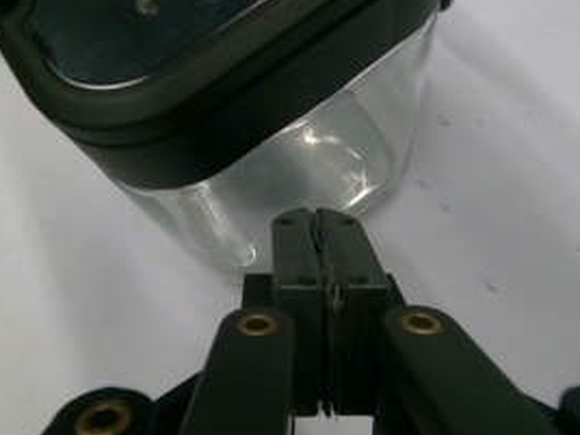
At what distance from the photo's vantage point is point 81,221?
6.03 inches

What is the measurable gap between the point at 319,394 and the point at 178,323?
0.07 meters

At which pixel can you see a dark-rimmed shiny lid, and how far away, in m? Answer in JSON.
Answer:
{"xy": [193, 29], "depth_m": 0.065}

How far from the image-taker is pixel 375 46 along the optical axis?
7.9 centimetres

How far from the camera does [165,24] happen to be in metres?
0.07

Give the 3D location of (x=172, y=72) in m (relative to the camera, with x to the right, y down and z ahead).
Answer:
(-0.016, -0.020, 0.064)

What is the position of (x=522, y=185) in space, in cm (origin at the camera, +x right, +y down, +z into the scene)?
(6.7, -0.9, 13.8)

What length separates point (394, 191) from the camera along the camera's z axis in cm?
14.2

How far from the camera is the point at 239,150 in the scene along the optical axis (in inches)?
3.12

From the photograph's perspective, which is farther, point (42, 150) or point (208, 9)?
point (42, 150)

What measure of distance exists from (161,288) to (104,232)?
0.03 m

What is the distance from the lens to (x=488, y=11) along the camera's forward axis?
163 millimetres

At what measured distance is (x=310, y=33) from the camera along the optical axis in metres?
0.07

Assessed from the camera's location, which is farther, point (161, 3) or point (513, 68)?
point (513, 68)

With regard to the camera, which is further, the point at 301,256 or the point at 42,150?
the point at 42,150

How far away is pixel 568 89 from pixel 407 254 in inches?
2.91

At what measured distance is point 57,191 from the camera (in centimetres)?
15.9

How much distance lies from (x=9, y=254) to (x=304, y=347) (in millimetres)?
122
